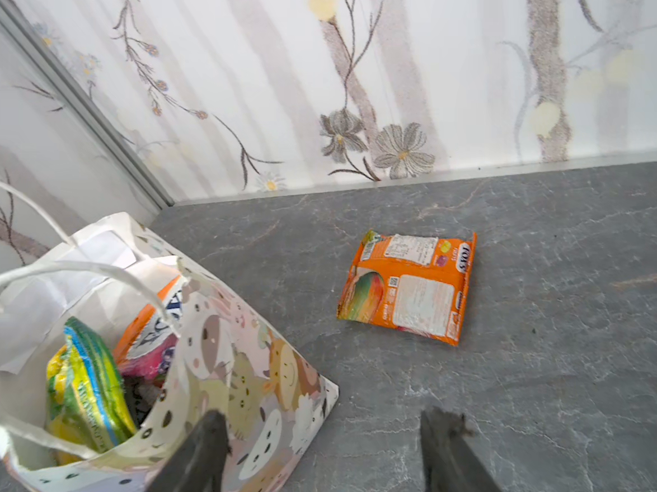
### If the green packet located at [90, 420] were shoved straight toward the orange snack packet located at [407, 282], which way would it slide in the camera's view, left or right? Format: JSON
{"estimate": "right"}

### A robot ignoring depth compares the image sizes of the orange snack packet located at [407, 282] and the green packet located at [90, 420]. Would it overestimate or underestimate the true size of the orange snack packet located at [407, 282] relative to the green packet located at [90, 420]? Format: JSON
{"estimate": "underestimate"}

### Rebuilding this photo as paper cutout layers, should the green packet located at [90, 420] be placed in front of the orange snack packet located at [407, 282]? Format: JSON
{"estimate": "yes"}

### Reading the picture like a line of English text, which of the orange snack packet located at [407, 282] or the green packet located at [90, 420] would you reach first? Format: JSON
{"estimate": "the green packet"}

